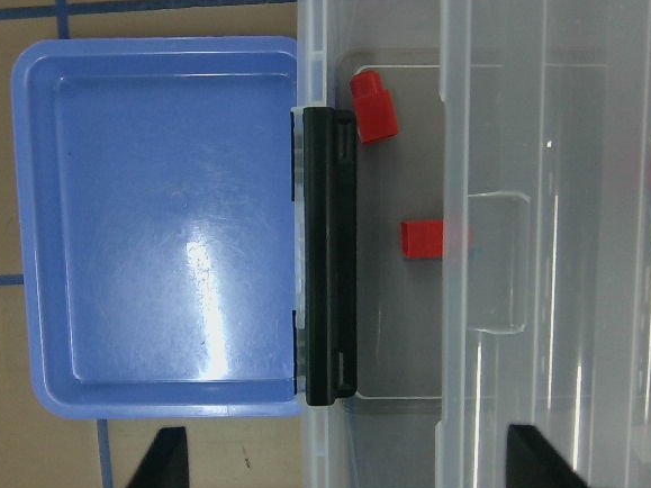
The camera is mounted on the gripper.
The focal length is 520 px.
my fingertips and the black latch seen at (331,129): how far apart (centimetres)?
About 18.9 centimetres.

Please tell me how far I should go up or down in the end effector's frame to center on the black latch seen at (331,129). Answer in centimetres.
Up by 10.8 centimetres.

